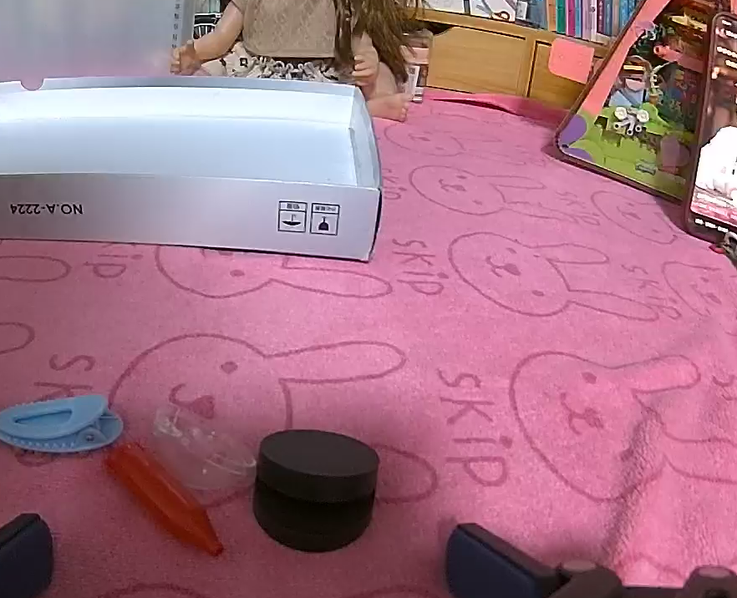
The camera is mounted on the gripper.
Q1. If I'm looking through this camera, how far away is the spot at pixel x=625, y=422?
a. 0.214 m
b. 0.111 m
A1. a.

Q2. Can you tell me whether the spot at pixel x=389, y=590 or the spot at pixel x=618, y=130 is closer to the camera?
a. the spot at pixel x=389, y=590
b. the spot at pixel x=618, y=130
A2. a.

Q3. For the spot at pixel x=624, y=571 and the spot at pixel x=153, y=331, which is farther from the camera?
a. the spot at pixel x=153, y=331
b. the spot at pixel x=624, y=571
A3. a.

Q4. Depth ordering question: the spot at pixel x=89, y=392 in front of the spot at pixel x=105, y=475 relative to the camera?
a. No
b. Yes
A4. a.

